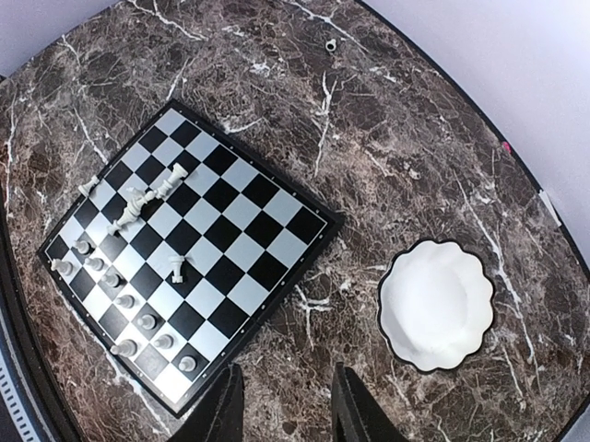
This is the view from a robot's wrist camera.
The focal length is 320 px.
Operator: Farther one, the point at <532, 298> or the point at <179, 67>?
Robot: Looks like the point at <179, 67>.
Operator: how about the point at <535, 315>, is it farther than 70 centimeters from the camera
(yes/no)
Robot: No.
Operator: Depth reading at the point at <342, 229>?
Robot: The depth is 35.4 centimeters.
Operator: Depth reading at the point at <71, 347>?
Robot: Its depth is about 31.1 centimeters.
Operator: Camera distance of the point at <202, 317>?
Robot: Approximately 31.0 centimeters.
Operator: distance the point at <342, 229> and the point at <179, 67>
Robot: Roughly 34.4 centimeters.
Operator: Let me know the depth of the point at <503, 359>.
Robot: It's roughly 30.5 centimeters from the lens.
